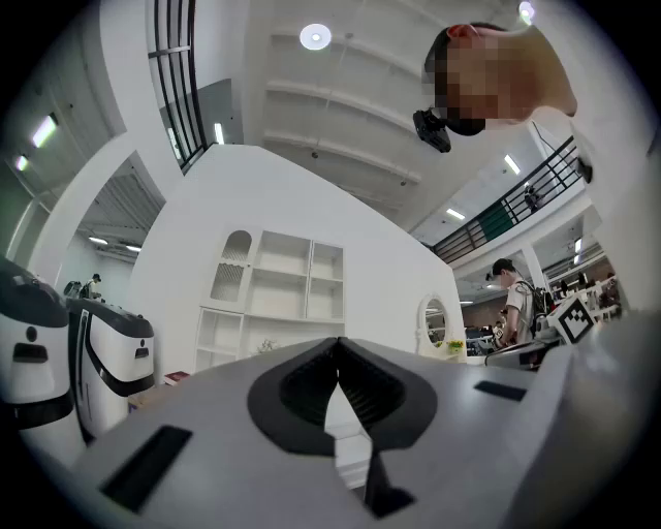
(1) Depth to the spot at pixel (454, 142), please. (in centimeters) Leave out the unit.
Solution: 312.9
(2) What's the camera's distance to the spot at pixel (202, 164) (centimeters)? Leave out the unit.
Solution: 153.8
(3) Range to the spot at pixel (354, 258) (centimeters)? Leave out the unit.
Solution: 159.9
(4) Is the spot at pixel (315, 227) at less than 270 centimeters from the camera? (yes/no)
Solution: Yes.
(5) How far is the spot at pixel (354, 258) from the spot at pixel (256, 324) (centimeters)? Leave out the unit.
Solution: 110.0
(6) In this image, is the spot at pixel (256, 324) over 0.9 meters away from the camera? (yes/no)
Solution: Yes.
